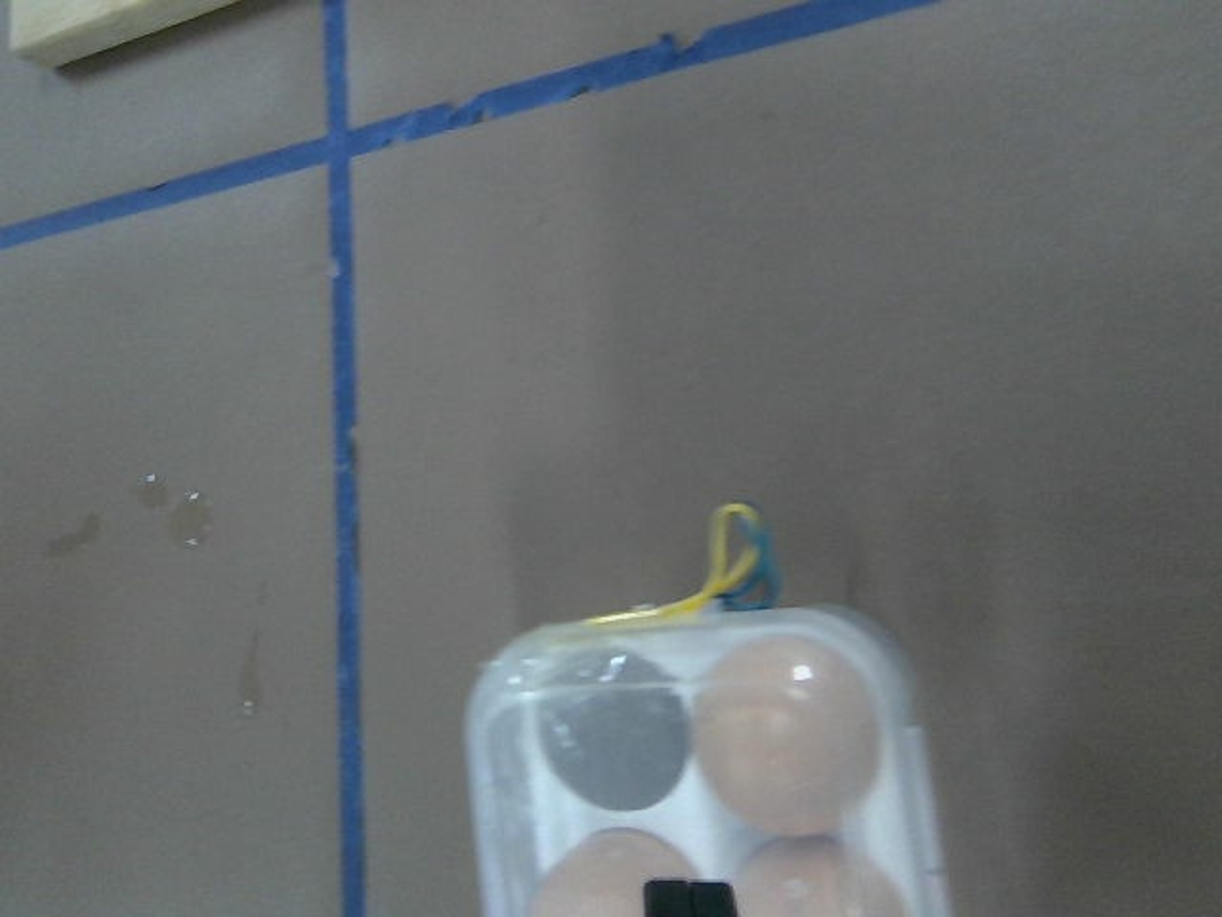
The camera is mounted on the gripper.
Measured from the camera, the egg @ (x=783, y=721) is 7.4 in away.
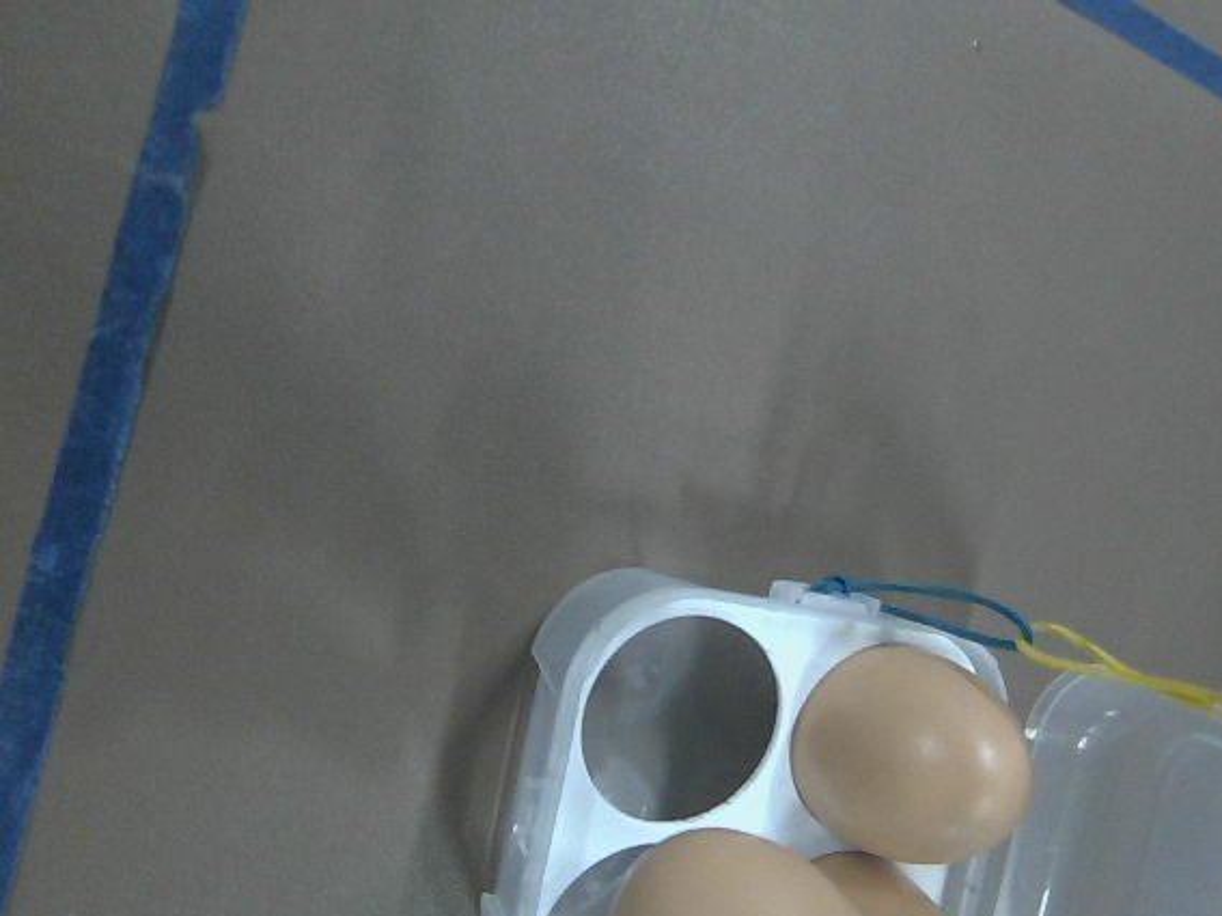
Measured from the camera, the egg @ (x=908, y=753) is 7.8 in away.
